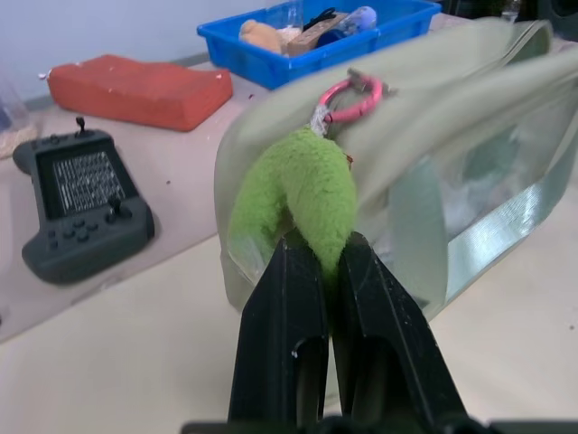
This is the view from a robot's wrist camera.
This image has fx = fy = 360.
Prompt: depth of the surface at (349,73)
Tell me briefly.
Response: The surface at (349,73) sits about 14.3 cm away.

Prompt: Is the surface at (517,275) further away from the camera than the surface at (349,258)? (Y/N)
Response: Y

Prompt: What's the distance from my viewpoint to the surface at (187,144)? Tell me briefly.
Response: Depth: 42.2 cm.

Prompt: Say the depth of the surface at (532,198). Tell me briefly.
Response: Roughly 22.2 cm.

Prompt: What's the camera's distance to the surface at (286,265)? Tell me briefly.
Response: Approximately 7.2 cm.

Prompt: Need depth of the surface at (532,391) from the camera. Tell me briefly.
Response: 20.2 cm, roughly.

